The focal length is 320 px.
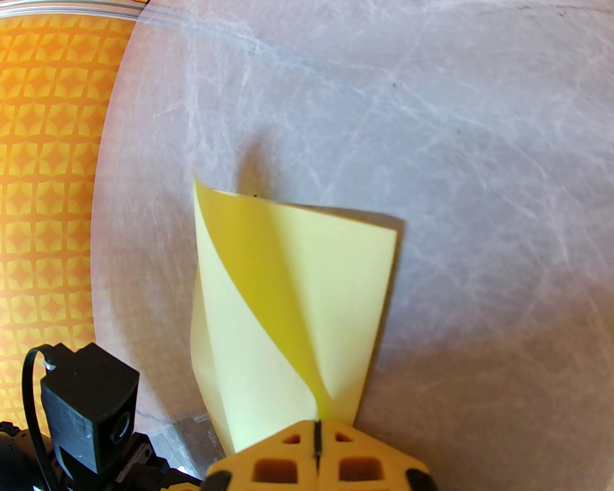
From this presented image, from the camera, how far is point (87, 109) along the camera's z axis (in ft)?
1.411

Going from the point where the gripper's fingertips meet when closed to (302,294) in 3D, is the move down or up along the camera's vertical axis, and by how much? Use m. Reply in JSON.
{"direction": "up", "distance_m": 0.040}

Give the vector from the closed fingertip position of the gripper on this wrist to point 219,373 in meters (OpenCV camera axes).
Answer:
(-0.037, -0.007, 0.023)

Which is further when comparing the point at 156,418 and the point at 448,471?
the point at 156,418

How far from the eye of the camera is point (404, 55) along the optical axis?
6.9cm

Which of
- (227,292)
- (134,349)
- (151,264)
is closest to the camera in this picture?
(227,292)

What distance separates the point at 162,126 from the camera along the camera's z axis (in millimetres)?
188

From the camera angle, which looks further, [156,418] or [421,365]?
[156,418]

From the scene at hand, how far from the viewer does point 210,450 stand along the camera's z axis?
160 mm

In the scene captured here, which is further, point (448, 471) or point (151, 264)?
point (151, 264)

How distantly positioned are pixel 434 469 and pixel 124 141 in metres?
0.363

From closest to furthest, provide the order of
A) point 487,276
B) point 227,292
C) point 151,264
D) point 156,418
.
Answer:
point 487,276
point 227,292
point 151,264
point 156,418

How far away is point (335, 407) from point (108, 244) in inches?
13.98

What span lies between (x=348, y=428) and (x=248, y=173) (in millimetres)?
94

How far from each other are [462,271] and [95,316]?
59.5 centimetres

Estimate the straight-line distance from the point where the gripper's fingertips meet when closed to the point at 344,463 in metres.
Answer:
0.022

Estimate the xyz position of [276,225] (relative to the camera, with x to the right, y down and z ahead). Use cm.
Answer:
(-1.1, -1.1, 9.6)

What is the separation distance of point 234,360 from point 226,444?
6.7 centimetres

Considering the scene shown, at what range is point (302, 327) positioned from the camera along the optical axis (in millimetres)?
90

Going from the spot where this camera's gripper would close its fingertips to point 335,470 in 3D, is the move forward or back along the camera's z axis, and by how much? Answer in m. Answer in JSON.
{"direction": "back", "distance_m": 0.027}

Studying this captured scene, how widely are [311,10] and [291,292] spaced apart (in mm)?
103

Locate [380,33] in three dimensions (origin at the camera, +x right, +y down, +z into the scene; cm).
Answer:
(1.9, -6.6, 7.3)

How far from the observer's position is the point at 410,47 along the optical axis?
0.220 ft

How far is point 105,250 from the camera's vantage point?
0.343 metres

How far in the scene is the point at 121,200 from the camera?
0.884ft

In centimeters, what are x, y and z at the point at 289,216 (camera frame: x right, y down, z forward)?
(-0.7, -1.4, 9.4)

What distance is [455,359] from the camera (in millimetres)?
66
